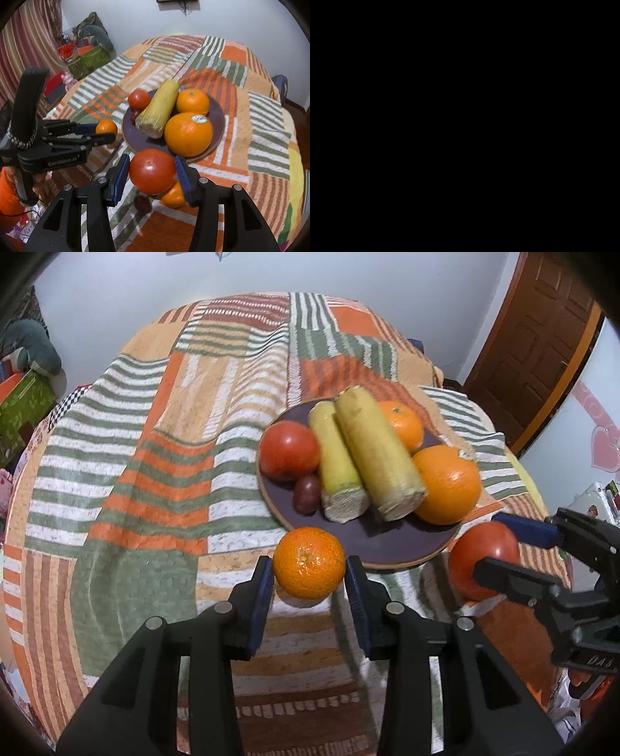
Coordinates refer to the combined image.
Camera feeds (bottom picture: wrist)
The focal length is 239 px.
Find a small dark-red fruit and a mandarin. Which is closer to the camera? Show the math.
Small dark-red fruit: at (308, 494), depth ≈ 16.5 cm
Mandarin: at (309, 562), depth ≈ 10.4 cm
Comparison: 10.4 < 16.5
Answer: mandarin
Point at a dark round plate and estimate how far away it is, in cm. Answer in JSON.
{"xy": [388, 538], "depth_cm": 17.1}
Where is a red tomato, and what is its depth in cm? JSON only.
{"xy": [288, 449], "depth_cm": 15.9}
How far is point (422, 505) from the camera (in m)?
0.161
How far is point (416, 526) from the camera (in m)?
0.180
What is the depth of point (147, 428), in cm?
21.0
